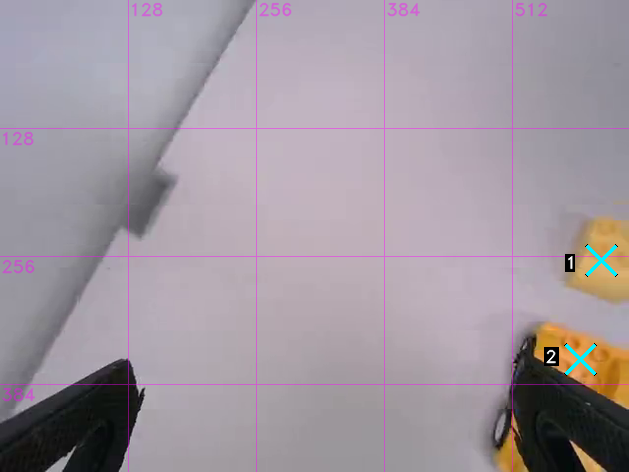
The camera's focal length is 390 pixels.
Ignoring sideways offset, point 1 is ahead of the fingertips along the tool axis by 14.4 cm.
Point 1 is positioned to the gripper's right.
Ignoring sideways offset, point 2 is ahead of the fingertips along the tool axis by 10.4 cm.
